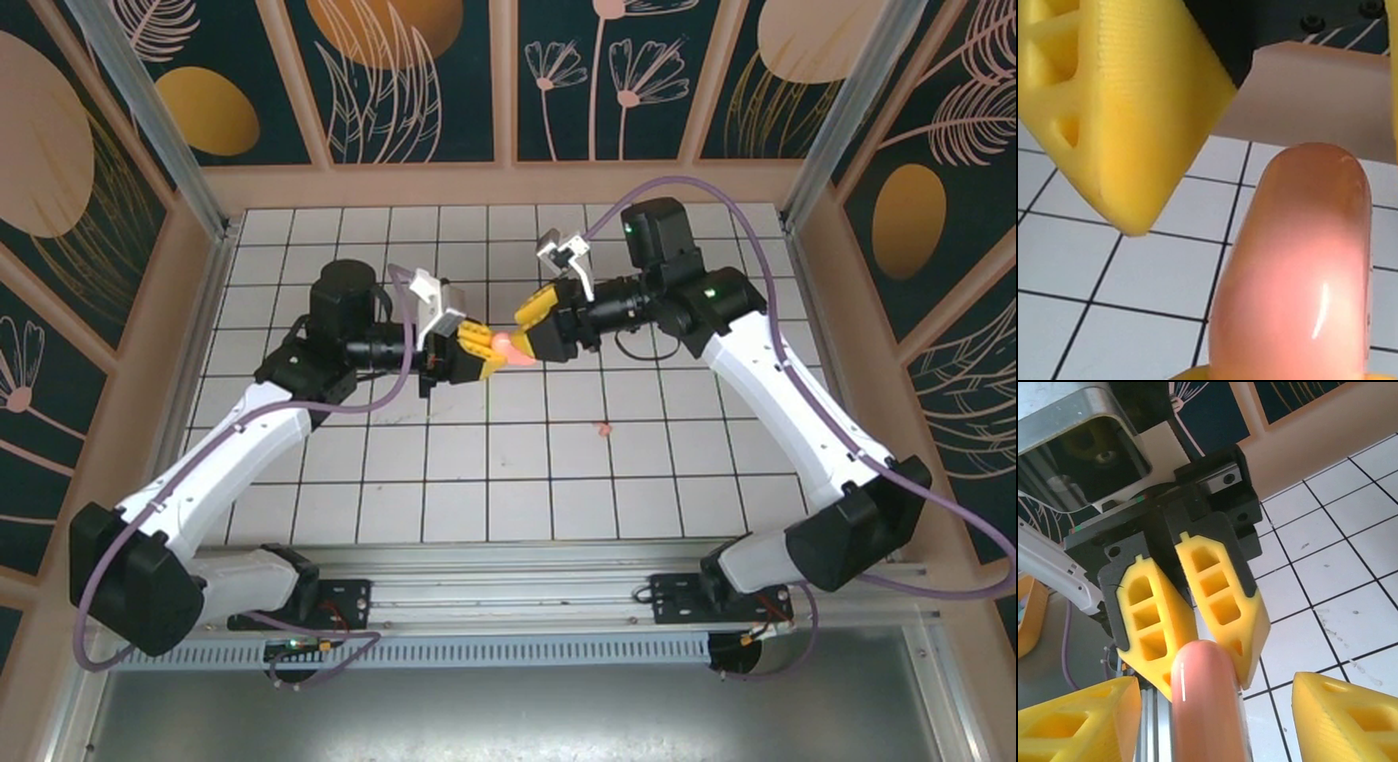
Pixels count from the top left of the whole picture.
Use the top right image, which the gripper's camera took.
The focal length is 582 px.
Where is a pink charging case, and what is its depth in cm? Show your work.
Pixel: (1294, 284)
Edge pixels: (1209, 325), (1367, 329)
Apparent size = sqrt((1367 - 1209)^2 + (329 - 325)^2) = 158 px
Physical size: about 2.1 cm
Distance from the camera = focal length * physical size / apparent size = 582 * 2.1 / 158 = 7.7 cm
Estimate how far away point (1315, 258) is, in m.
0.08
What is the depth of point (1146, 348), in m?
0.47
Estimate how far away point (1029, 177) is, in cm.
61.8
